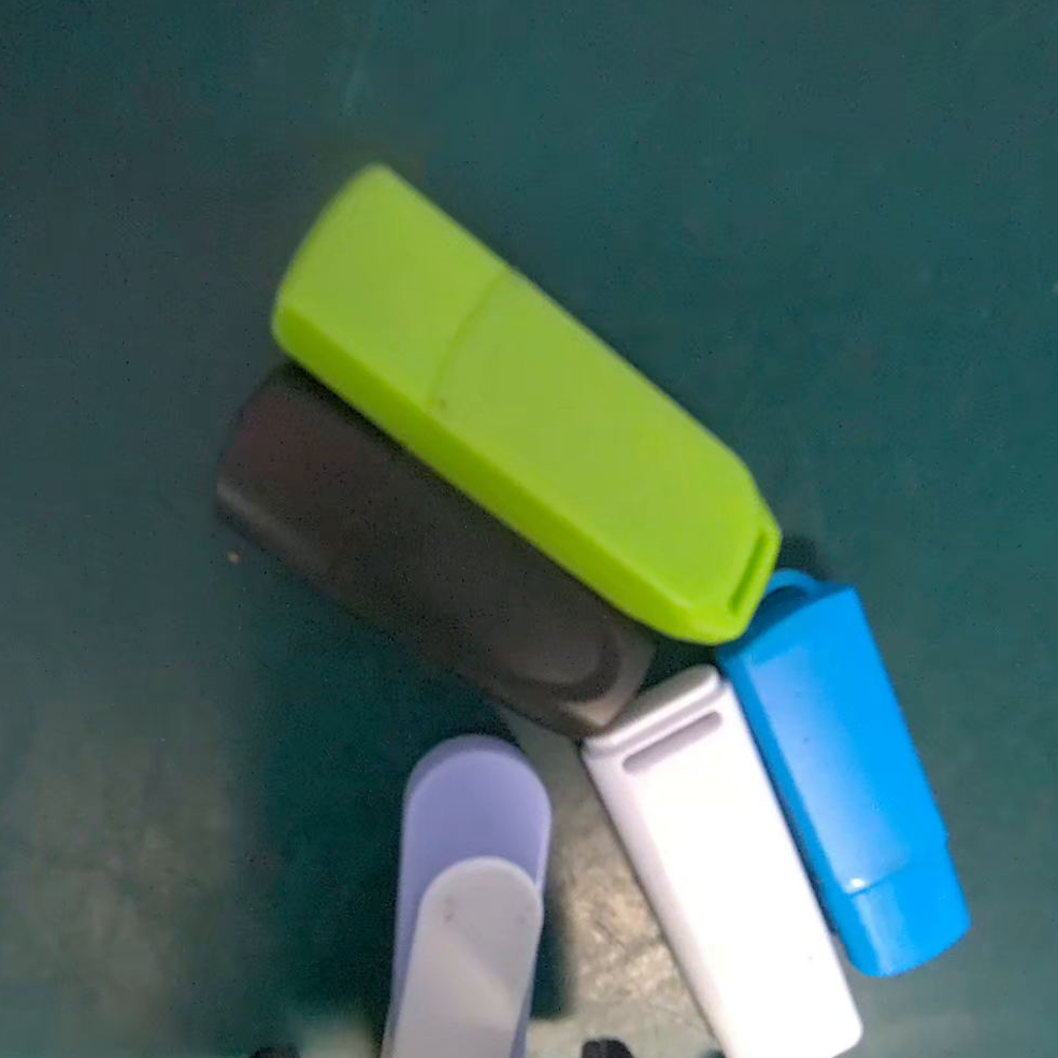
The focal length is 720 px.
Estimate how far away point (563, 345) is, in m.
0.07
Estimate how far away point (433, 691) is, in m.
0.09
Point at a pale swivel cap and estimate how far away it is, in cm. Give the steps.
Location: (458, 953)
Endpoints: (394, 951), (536, 966)
Size in pixels = √((536 - 394)² + (966 - 951)²) = 143 px
Real size ≈ 1.7 cm
Depth = focal length · real size / size in pixels = 720 · 1.7 / 143 = 8.6 cm
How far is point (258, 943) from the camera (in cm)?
9.8
